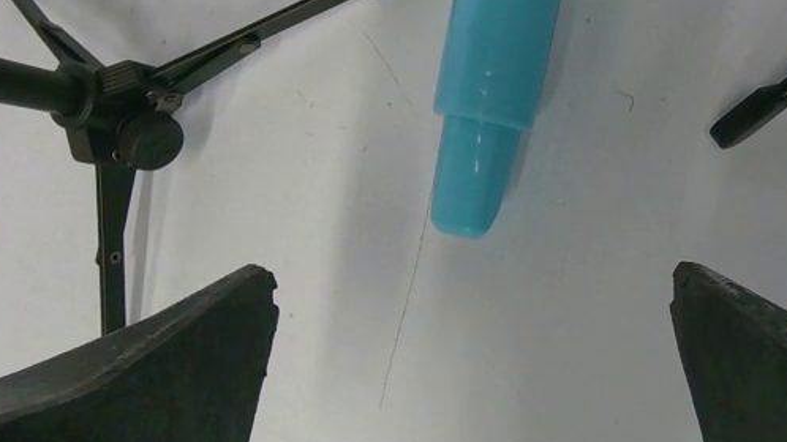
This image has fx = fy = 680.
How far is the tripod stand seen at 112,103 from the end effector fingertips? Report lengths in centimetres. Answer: 16.2
